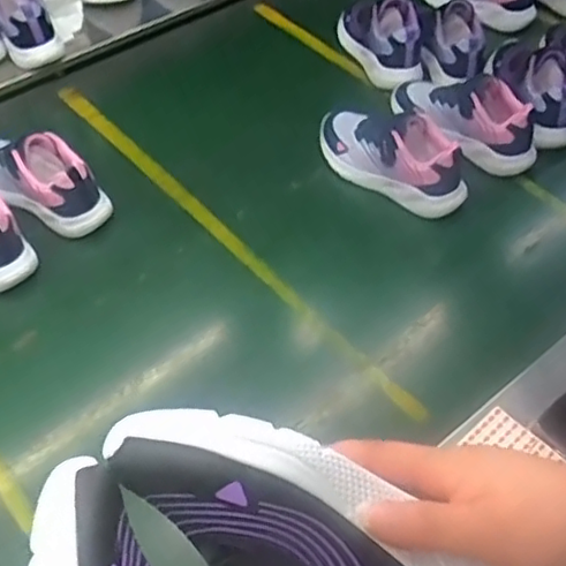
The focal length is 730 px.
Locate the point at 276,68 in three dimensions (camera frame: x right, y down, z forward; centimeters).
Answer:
(-1.0, -33.5, 116.4)

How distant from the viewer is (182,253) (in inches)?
33.25

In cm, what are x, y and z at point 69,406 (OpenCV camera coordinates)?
(-21.3, 12.3, 73.0)

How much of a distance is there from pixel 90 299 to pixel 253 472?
0.562 meters

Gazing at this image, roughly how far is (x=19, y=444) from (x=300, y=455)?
1.596ft

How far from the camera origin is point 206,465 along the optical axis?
0.972ft

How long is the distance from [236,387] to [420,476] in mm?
440

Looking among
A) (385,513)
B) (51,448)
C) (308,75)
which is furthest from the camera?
(308,75)

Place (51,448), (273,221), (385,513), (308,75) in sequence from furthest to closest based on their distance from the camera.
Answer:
(308,75)
(273,221)
(51,448)
(385,513)

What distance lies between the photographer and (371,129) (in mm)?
902

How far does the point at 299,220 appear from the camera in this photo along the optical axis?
96.0 centimetres

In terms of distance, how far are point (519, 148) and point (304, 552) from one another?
723mm

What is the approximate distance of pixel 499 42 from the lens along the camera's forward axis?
3.416ft

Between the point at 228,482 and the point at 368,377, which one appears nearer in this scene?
the point at 228,482

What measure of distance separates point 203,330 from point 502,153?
43.0cm

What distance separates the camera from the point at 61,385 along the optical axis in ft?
2.446

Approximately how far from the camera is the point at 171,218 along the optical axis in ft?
2.889

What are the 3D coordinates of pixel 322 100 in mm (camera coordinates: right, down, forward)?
(56, -257, 1045)

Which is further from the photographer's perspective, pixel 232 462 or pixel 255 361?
pixel 255 361

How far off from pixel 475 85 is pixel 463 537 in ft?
2.319

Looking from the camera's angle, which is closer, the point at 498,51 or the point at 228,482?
the point at 228,482

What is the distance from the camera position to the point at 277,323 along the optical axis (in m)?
0.780

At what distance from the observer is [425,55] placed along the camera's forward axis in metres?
1.036
